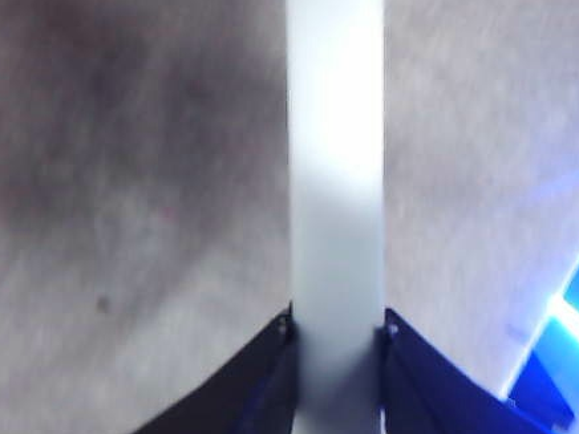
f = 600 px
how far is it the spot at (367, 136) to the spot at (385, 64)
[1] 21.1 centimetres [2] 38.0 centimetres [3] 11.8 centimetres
3
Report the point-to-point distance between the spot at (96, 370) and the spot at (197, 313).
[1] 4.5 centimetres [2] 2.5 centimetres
1
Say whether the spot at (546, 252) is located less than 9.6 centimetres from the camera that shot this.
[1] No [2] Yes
1
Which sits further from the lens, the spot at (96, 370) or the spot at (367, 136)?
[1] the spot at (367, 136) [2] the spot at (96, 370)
2
